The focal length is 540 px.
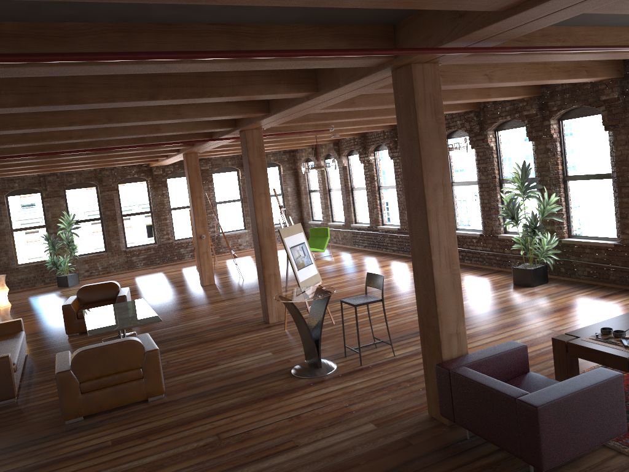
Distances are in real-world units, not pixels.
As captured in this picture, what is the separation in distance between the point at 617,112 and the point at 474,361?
5.29 m

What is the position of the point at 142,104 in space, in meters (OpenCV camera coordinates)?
(-1.63, -1.01, 5.17)

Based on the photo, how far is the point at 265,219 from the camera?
859cm

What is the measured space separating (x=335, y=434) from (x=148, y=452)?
5.48ft

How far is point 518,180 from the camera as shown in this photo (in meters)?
8.79

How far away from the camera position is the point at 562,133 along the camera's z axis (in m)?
9.08

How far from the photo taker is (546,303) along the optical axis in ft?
26.1

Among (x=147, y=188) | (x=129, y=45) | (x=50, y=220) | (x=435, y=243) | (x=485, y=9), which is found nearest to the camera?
(x=485, y=9)

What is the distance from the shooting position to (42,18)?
10.6 ft

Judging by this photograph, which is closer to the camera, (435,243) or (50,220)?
(435,243)

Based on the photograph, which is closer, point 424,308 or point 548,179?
point 424,308

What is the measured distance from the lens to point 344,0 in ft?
8.94

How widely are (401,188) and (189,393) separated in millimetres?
8345

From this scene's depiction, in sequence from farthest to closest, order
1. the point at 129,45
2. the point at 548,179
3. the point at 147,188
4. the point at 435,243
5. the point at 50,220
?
1. the point at 147,188
2. the point at 50,220
3. the point at 548,179
4. the point at 435,243
5. the point at 129,45

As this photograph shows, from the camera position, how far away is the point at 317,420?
507 centimetres

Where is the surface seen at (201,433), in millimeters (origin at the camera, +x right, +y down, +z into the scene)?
(-1060, 2083, 5091)

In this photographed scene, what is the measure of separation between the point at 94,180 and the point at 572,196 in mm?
12873

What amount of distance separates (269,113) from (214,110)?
0.73 meters

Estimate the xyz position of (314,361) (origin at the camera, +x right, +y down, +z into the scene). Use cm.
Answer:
(0, 175, 630)

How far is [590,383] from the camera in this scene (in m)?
3.81

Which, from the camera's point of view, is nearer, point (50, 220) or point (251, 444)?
point (251, 444)

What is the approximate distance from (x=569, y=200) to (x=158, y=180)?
39.1 feet

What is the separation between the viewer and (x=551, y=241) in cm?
912
